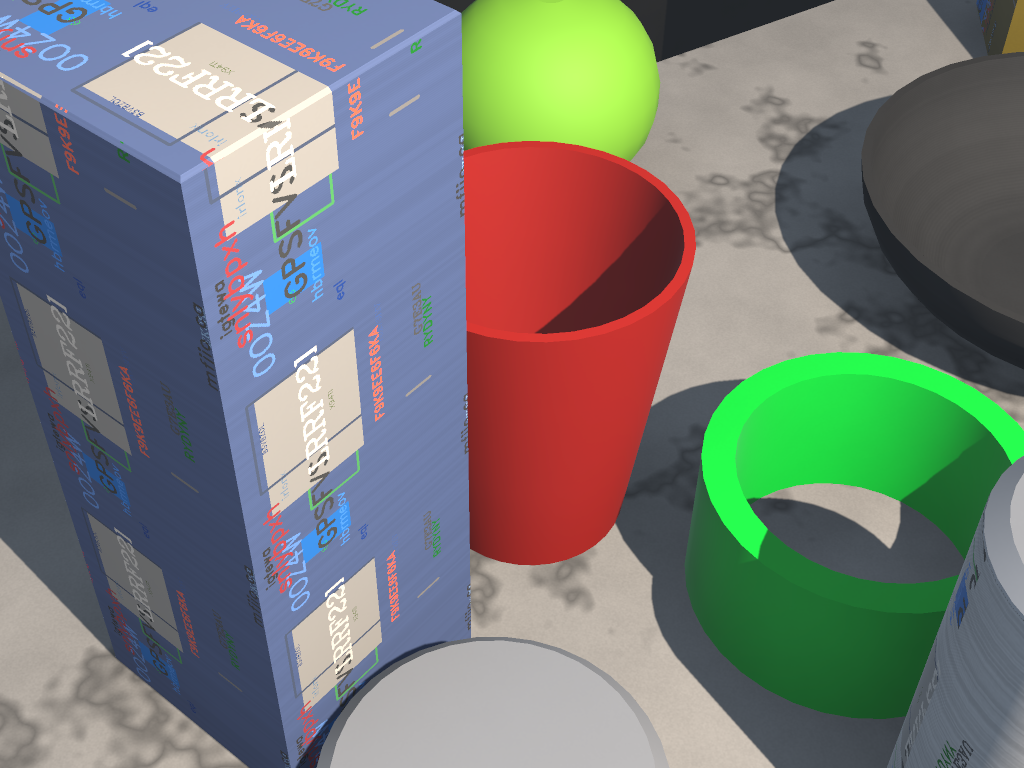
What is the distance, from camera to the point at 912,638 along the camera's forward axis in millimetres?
360

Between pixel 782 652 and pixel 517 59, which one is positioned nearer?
pixel 782 652

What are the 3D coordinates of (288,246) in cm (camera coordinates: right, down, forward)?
(-4.0, -2.5, 25.5)

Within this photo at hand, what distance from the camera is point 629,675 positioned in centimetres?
39.6

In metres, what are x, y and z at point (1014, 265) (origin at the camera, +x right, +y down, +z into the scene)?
(0.183, -0.043, 0.518)

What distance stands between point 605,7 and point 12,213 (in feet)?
0.939

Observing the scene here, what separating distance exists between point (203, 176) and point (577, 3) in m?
0.303

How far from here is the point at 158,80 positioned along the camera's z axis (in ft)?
0.806

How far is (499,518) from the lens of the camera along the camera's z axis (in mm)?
405

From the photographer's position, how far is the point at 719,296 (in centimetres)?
51.0

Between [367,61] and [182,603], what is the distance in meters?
0.148

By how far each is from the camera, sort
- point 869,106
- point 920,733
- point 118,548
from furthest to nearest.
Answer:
point 869,106
point 118,548
point 920,733

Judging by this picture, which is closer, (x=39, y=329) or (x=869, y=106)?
(x=39, y=329)

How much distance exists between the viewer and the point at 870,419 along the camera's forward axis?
1.396ft

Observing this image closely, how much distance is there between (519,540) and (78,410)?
14.6cm

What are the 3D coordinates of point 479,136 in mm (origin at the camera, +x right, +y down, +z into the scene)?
(-12, -89, 510)

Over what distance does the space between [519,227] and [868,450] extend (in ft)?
0.416

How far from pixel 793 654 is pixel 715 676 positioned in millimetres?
28

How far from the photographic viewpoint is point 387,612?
1.162 ft

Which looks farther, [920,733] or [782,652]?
[782,652]

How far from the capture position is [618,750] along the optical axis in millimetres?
339

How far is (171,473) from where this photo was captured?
0.296 meters

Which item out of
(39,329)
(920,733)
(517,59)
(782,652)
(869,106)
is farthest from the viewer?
(869,106)
